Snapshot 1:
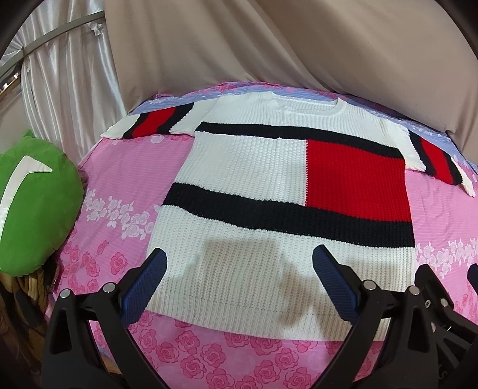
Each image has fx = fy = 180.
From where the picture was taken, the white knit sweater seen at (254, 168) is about 287 mm away.
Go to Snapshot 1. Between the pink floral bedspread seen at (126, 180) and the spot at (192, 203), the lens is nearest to the spot at (192, 203).
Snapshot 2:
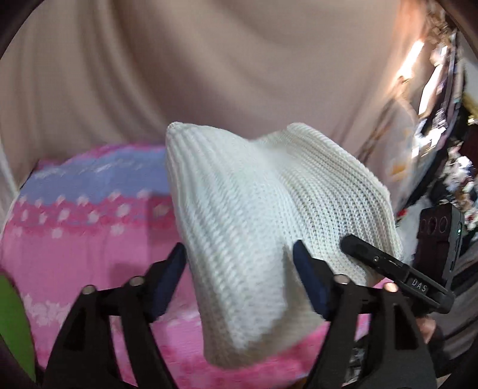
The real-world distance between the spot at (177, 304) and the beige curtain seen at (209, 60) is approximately 575 mm.
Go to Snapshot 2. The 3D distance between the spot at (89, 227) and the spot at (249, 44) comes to 615 mm.
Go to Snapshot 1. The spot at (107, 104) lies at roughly 467 mm from the camera.
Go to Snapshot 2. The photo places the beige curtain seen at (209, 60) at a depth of 375 mm.
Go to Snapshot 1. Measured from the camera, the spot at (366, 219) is 214 mm away.
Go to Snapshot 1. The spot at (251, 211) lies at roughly 242 mm from the camera.
